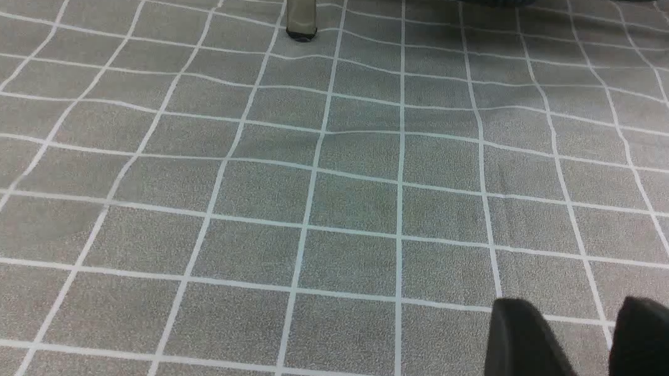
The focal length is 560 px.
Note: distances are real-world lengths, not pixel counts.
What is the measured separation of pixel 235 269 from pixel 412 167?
11.9 cm

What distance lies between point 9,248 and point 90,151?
70mm

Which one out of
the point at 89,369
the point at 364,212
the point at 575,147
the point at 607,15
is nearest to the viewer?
the point at 89,369

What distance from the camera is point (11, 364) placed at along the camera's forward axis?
0.220 metres

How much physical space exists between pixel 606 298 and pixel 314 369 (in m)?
0.144

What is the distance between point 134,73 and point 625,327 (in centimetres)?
33.4

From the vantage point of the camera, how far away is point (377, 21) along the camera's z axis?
17.53 inches

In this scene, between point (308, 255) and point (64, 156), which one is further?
point (64, 156)

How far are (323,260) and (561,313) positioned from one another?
0.113 metres

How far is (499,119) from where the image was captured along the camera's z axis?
36.0 cm

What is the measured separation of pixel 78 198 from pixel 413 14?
0.975ft

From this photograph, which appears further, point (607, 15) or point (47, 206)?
point (607, 15)

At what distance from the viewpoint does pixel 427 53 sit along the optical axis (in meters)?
0.416

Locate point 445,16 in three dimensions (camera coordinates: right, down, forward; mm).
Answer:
(91, -140, 460)

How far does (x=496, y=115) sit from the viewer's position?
1.192 feet

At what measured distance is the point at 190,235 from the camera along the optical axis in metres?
0.273

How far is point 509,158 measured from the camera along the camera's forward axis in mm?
333

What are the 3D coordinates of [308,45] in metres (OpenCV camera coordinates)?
(-0.019, -0.103, 0.409)

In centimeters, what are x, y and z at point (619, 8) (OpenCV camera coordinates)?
(25.3, -16.0, 49.6)

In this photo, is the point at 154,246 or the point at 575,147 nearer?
the point at 154,246

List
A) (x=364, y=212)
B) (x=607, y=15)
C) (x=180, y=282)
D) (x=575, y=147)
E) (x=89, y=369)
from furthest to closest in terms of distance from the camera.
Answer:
(x=607, y=15) > (x=575, y=147) > (x=364, y=212) > (x=180, y=282) > (x=89, y=369)

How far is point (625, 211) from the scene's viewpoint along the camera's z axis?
30.7cm

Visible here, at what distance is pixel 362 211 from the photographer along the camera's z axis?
292 millimetres
